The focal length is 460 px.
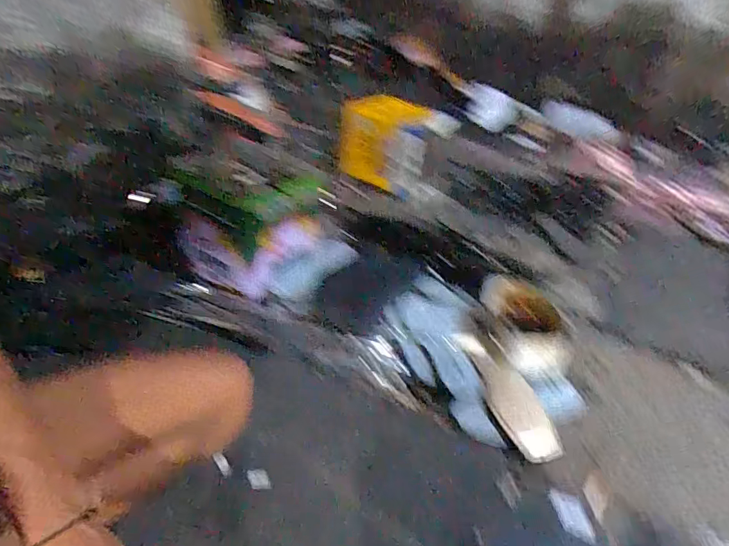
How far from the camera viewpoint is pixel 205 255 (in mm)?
946

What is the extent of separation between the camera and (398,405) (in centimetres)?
77.4

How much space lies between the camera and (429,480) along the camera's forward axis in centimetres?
66.4

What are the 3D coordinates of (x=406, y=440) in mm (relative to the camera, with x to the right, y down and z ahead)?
(66, 265, 724)

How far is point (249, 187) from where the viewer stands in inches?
34.79

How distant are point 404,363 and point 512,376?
0.637ft

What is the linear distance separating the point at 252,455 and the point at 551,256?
3.528 ft

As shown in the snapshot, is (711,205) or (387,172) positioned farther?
(711,205)

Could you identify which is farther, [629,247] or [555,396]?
[629,247]

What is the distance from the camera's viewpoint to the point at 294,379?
0.776m

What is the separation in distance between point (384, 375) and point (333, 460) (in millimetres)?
183

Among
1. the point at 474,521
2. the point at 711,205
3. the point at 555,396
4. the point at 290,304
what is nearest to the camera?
the point at 474,521

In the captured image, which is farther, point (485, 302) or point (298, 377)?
point (485, 302)

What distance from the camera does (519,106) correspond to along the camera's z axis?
178.0 centimetres

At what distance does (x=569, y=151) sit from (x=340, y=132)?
0.945m

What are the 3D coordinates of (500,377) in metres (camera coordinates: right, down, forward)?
(0.244, 0.188, 0.826)

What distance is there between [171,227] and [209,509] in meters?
0.553

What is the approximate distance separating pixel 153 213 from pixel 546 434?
2.683 ft

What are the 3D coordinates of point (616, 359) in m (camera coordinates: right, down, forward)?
(0.520, 0.178, 0.947)

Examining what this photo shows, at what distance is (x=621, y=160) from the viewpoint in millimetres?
1793

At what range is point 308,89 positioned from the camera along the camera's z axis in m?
1.267

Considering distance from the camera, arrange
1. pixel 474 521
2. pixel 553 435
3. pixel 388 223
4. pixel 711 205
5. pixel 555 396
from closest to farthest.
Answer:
pixel 474 521 < pixel 553 435 < pixel 555 396 < pixel 388 223 < pixel 711 205

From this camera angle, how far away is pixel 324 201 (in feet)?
4.234
